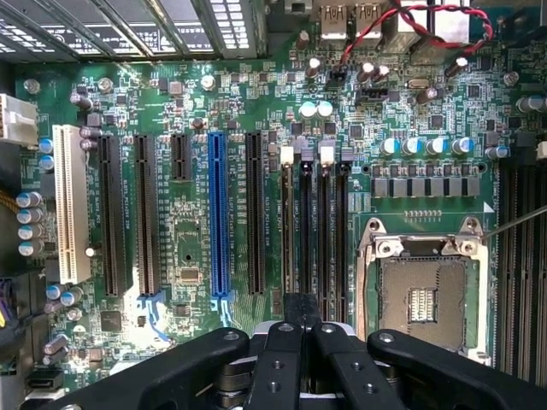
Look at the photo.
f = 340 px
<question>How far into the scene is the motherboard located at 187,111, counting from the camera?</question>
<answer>19.3 centimetres</answer>
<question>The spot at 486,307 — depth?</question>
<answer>19.8 centimetres</answer>
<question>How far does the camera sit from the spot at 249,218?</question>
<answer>19.3 centimetres</answer>
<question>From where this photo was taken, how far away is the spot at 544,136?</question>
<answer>18.9 centimetres</answer>
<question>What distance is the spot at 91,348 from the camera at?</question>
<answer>20.0 centimetres</answer>
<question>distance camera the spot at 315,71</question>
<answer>18.5 centimetres</answer>
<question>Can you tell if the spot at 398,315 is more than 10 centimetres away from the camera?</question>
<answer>Yes</answer>
